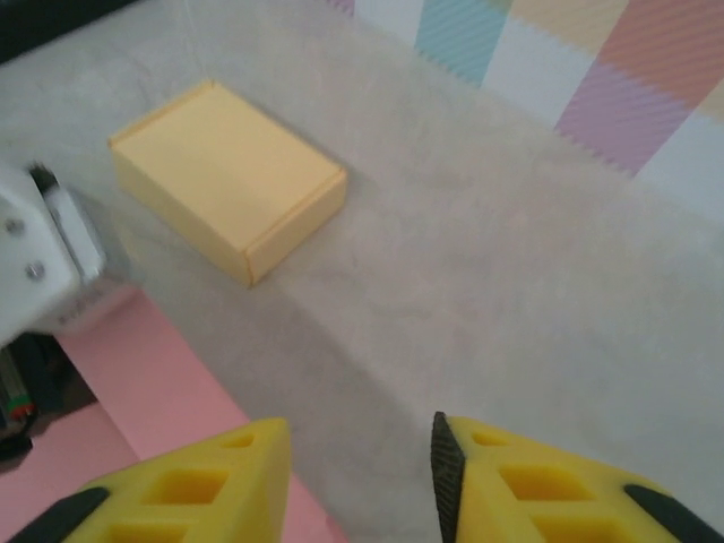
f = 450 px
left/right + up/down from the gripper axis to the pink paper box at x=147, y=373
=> left 8.7 centimeters, then down 4.4 centimeters
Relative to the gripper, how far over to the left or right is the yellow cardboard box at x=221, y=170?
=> left 10.2 centimeters
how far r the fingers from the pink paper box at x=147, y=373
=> 12.3 centimeters
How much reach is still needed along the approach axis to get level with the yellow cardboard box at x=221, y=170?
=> 25.8 centimeters
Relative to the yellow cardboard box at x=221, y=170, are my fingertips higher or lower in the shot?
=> lower
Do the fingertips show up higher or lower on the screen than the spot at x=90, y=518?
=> higher
